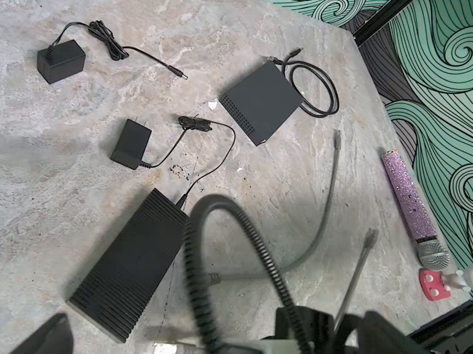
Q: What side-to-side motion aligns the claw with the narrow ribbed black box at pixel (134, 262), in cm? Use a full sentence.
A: The arm's lateral step to align the jaws with the narrow ribbed black box at pixel (134, 262) is 8.3 centimetres left.
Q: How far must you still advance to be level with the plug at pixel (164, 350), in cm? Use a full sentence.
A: The remaining forward travel before the fingers are even with the plug at pixel (164, 350) is 13.8 centimetres.
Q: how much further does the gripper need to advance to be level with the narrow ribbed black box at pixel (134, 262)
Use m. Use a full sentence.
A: Measured along the approach axis, the fingertips are short of the narrow ribbed black box at pixel (134, 262) by 0.175 metres.
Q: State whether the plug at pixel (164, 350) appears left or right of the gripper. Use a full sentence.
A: For alignment with the plug at pixel (164, 350), the direction of travel is left.
